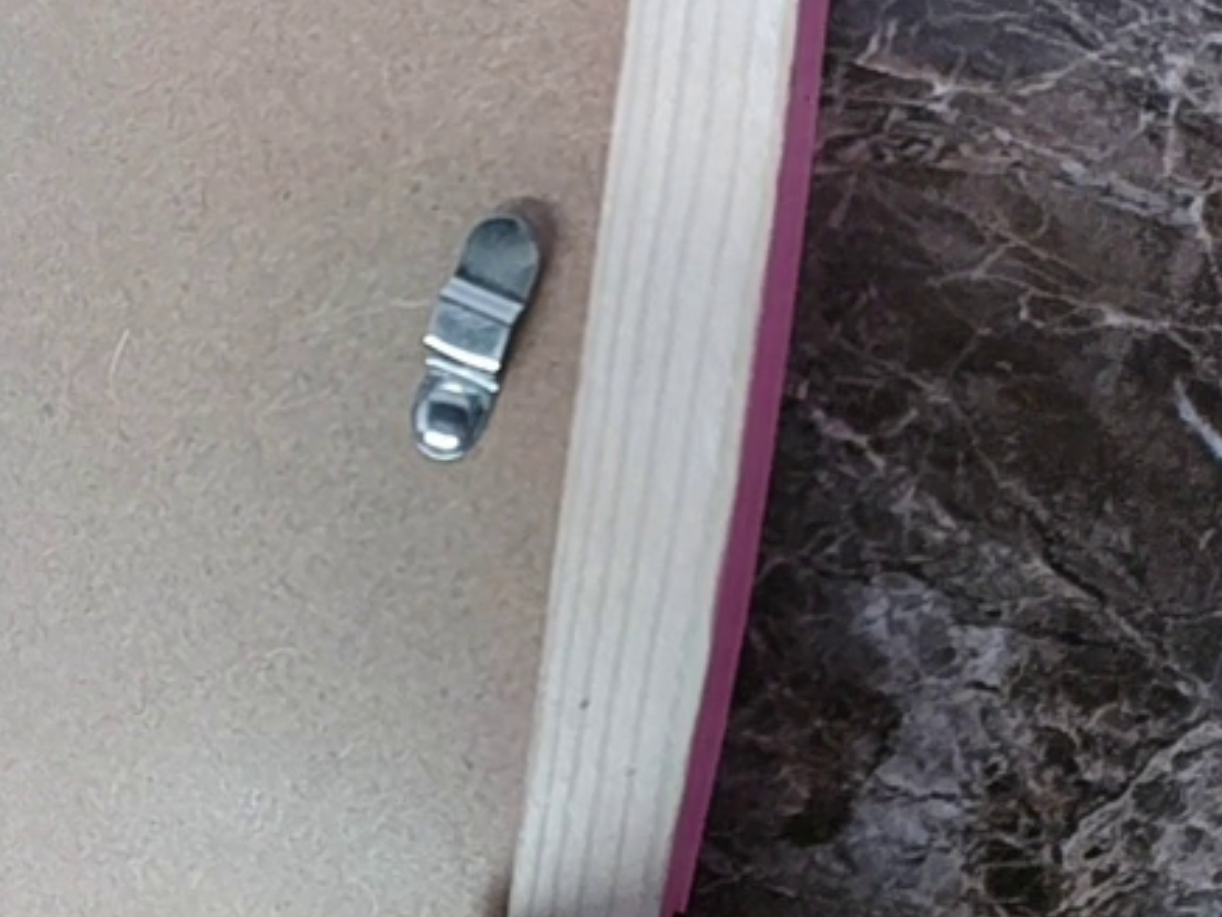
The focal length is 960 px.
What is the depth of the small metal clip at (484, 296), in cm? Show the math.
True span ≈ 2.6 cm
Edge pixels: (430, 454), (516, 205)
Apparent span = √((516 − 430)² + (454 − 205)²) = 263 px
Depth = focal length × true span ÷ apparent span = 960 × 2.6 ÷ 263 = 9.5 cm
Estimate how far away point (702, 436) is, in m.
0.08
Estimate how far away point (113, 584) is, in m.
0.11
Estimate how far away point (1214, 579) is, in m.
0.08
